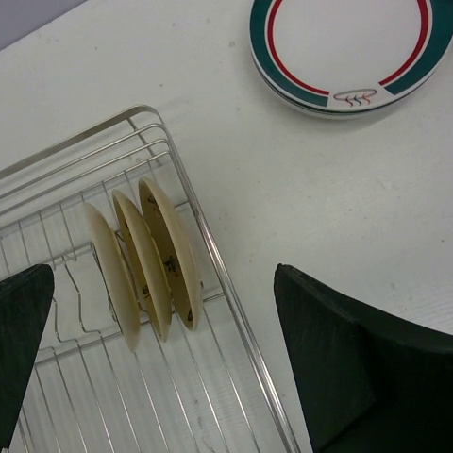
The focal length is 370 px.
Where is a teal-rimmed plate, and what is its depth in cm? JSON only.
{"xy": [343, 46], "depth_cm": 39.1}
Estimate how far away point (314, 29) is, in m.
0.399
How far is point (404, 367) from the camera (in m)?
0.066
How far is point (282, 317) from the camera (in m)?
0.140
